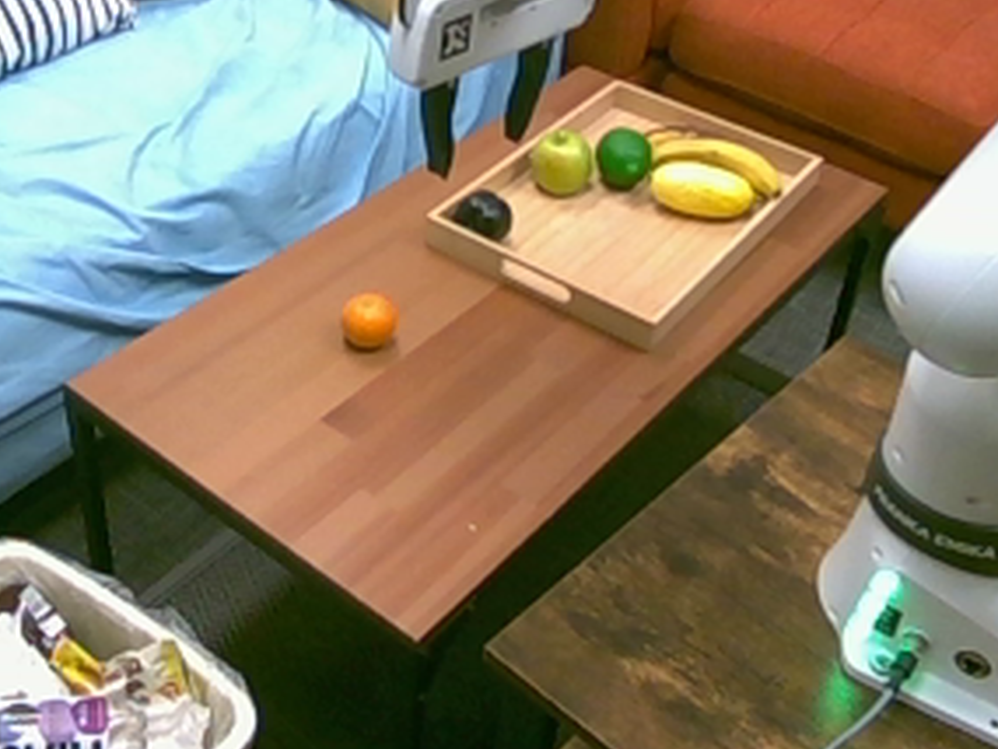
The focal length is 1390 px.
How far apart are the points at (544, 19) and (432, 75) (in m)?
0.12
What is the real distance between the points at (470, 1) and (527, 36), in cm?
8.5
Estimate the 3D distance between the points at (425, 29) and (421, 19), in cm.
0.8
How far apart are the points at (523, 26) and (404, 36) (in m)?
0.12
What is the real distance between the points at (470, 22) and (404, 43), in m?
0.06
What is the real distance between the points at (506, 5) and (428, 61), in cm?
8.5
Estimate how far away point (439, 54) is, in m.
1.02
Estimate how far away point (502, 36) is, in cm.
106.1
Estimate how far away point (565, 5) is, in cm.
109.9
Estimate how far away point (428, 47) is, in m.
1.01
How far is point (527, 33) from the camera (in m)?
1.08
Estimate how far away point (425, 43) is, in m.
1.00
